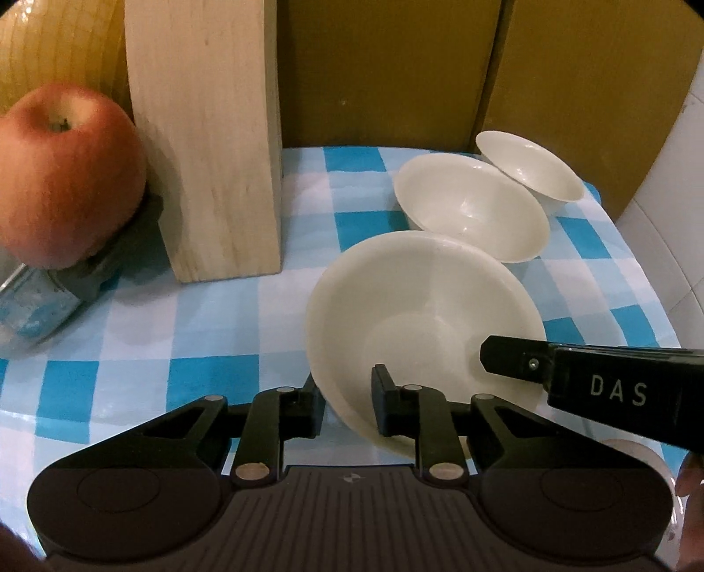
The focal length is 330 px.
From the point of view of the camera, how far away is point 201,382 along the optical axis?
0.528 feet

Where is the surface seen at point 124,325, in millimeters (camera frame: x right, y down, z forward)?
(-148, 24, 176)

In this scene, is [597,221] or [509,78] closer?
[509,78]

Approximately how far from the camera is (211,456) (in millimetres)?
70

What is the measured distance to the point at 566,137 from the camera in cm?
31.4

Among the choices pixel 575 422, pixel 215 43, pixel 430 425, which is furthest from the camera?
pixel 575 422

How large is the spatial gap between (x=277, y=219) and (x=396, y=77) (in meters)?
0.194

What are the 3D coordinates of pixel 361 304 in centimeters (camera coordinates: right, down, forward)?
(0.4, 0.9, 16.0)

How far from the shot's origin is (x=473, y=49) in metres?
0.240

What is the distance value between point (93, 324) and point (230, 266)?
11.0cm

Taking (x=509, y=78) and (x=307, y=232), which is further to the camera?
(x=509, y=78)

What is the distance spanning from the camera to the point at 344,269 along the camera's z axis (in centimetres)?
15.2

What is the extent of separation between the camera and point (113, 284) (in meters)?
0.193

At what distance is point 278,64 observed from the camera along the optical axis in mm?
238

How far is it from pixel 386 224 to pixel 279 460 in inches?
8.02

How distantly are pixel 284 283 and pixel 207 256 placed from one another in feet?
0.170

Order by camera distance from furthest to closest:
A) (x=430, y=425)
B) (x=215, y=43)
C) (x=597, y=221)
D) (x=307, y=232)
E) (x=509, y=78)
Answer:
(x=597, y=221), (x=509, y=78), (x=307, y=232), (x=215, y=43), (x=430, y=425)

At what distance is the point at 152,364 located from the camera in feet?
0.536

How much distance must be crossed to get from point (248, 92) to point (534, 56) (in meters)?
0.292

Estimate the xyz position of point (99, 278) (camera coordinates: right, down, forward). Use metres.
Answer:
(-0.116, -0.005, 0.118)

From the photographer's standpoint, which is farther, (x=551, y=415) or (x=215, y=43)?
(x=551, y=415)

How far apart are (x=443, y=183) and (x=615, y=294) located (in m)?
0.190

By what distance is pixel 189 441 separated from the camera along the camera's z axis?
2.62 inches
